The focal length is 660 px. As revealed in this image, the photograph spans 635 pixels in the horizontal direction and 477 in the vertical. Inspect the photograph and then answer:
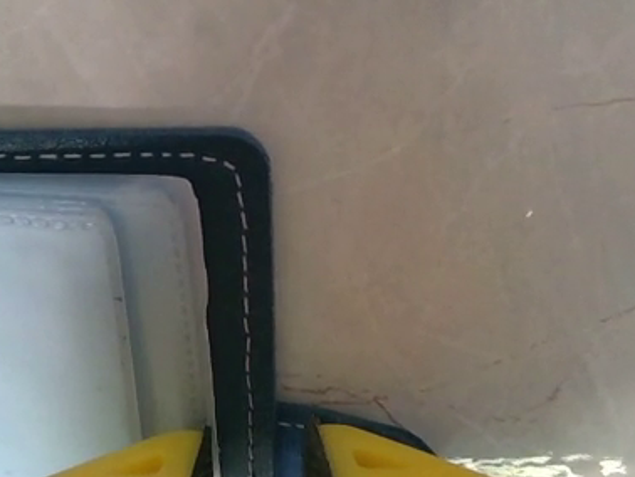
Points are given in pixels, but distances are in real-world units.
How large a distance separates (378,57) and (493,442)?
5.8cm

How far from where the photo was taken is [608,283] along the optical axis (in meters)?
0.086

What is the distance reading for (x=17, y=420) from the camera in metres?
0.096

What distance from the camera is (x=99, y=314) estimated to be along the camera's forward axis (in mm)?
88

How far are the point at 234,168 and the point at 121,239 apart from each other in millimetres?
18

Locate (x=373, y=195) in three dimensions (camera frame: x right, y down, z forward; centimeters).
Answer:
(0.7, -0.5, 8.1)

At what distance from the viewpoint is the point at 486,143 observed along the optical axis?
0.078 m

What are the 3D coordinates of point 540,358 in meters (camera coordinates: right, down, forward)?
(0.029, 0.016, 0.092)

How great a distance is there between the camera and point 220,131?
7.7 cm

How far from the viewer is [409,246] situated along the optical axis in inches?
3.31

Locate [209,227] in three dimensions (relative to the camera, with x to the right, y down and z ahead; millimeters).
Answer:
(-14, -1, 82)

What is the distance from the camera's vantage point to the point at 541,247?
0.276 ft

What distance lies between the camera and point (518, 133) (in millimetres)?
77

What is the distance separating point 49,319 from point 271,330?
0.031m

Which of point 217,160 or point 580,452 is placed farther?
point 580,452

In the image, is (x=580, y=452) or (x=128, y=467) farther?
(x=580, y=452)

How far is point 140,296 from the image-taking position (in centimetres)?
8.7
